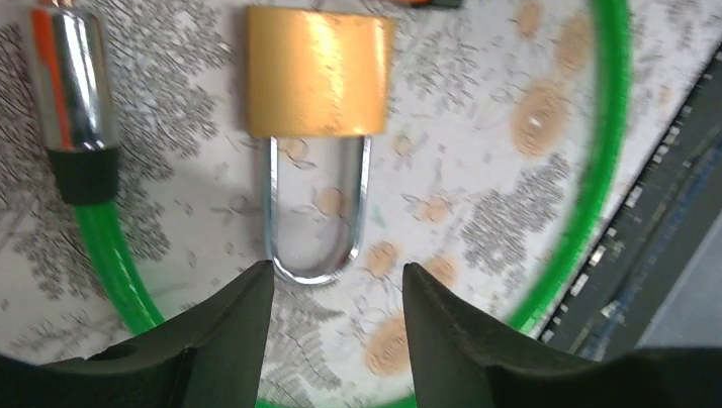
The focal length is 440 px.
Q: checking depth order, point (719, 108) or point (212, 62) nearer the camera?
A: That's point (212, 62).
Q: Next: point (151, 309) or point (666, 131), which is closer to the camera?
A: It's point (151, 309).
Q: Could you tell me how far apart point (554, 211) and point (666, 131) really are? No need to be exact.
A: It comes to 11 cm.
